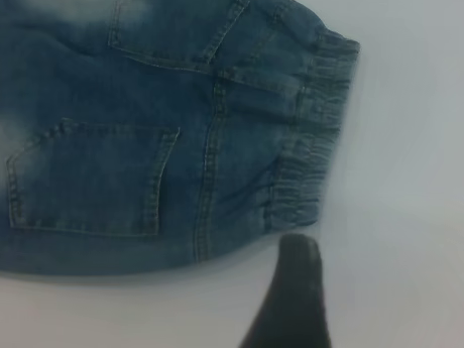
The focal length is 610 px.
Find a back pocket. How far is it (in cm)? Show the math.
Location: (87, 179)
Edges: (8, 171), (159, 183)
Apparent span = √((159 - 8)² + (183 - 171)²) = 151 px
True span ≈ 12.6 cm
Distance = focal length × true span / apparent span = 610 × 12.6 / 151 = 50.9 cm
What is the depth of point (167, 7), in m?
0.63
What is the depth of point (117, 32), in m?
0.60
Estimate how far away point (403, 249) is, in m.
0.48
